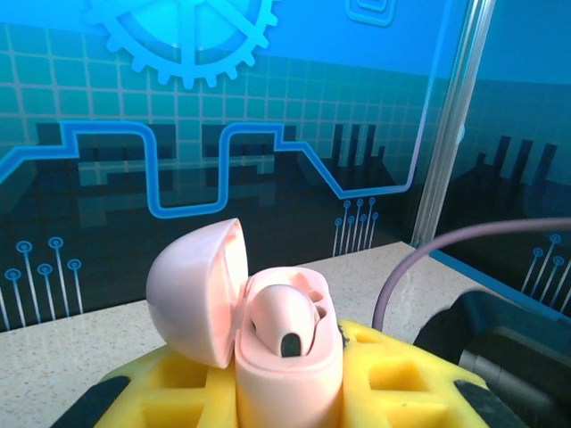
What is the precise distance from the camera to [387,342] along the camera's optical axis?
0.237 ft

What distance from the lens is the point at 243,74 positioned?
0.547 metres

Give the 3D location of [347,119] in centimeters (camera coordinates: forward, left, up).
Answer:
(68.1, -12.2, 18.5)

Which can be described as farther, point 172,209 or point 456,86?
point 456,86

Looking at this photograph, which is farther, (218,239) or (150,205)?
(150,205)

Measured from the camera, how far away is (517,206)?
0.718 m

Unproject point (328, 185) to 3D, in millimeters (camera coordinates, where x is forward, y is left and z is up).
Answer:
(715, -89, 57)

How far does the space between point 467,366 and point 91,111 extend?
19.78 inches

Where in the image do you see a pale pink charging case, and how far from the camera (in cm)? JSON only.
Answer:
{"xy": [290, 379], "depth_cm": 5.5}

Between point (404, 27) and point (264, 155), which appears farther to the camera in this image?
point (404, 27)

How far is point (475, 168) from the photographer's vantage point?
30.94 inches

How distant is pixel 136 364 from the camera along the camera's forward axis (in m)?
0.066

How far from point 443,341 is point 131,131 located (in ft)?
1.558

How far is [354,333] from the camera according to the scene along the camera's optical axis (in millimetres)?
77

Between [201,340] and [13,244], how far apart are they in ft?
1.780

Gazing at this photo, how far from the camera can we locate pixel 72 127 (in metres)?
0.457

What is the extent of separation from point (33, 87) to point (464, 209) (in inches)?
33.42

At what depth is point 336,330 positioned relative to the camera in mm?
68

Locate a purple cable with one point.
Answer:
(413, 259)
